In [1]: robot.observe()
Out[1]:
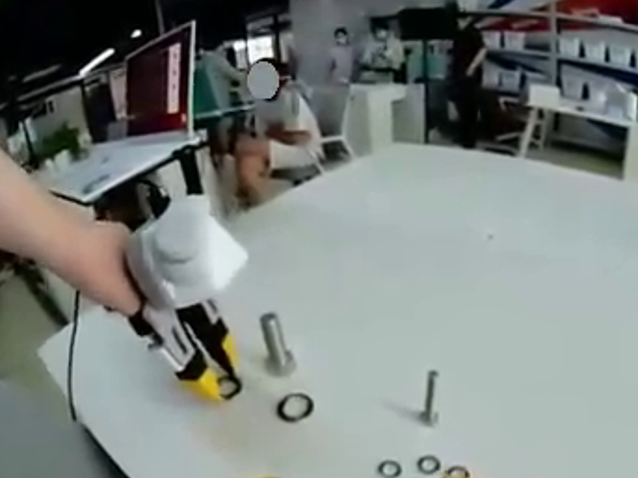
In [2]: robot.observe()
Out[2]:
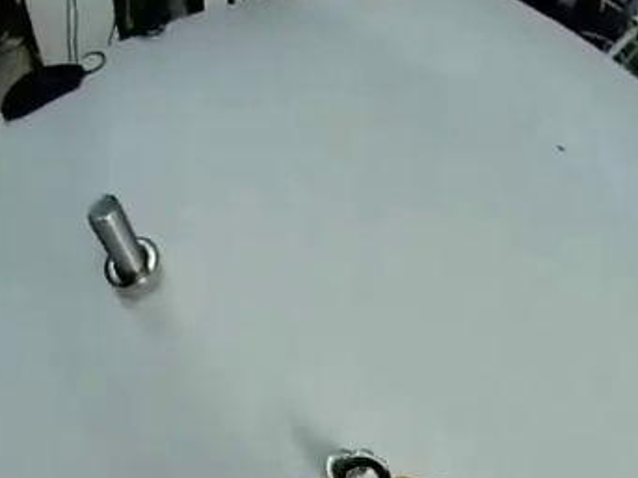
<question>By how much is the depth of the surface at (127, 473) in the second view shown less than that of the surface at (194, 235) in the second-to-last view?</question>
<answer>0.3 ft</answer>
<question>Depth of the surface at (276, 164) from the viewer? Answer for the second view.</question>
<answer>1.0 ft</answer>
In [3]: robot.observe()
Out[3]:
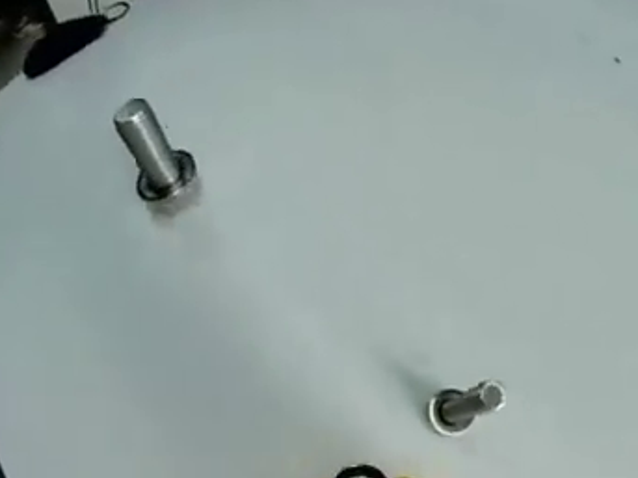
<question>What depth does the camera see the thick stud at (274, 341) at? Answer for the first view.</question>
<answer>1.2 ft</answer>
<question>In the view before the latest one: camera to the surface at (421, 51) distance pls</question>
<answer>1.5 ft</answer>
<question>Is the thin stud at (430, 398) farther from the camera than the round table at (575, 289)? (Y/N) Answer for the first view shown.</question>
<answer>N</answer>
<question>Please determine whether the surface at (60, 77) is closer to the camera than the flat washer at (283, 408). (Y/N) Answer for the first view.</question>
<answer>N</answer>
